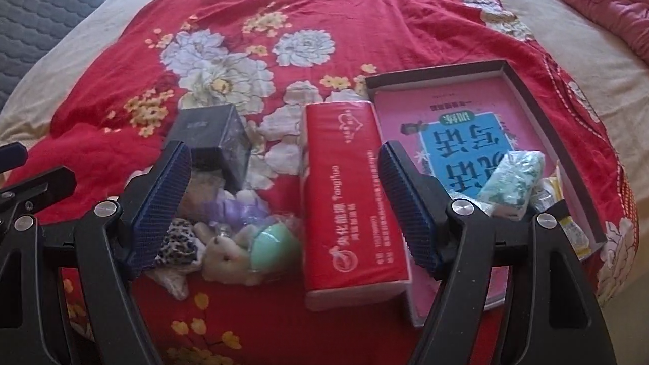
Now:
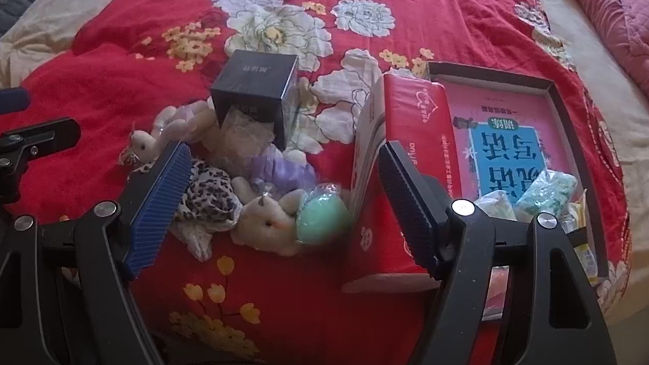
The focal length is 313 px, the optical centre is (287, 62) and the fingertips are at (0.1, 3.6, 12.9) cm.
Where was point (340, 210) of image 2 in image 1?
[286, 238]
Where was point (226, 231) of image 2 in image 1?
[196, 271]
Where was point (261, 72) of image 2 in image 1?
[202, 127]
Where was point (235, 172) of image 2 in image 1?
[195, 218]
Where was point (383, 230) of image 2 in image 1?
[319, 250]
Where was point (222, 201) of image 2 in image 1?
[183, 245]
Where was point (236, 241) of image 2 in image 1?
[207, 278]
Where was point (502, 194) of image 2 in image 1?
[458, 190]
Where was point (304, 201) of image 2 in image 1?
[255, 234]
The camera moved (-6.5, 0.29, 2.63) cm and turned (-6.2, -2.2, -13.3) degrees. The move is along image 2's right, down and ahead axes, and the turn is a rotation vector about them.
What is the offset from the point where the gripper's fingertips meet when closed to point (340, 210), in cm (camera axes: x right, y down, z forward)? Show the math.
Same point in image 1: (286, 238)
Lens distortion: too large to triangulate
Depth by eye ≈ 22.6 cm
Right of the camera ≈ 4.2 cm
Down from the camera ≈ 11.8 cm
From the fingertips = (right, down, depth) - fingertips = (4.2, 11.8, 22.6) - (0.1, 3.6, 12.9) = (4.1, 8.2, 9.7) cm
Would the fingertips close on that exact spot? no
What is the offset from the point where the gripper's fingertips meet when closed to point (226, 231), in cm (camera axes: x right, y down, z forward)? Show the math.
Same point in image 1: (196, 271)
Lens distortion: too large to triangulate
Depth by eye ≈ 24.5 cm
Right of the camera ≈ -5.4 cm
Down from the camera ≈ 15.0 cm
From the fingertips = (right, down, depth) - fingertips = (-5.4, 15.0, 24.5) - (0.1, 3.6, 12.9) = (-5.5, 11.4, 11.6) cm
Would the fingertips close on that exact spot? no
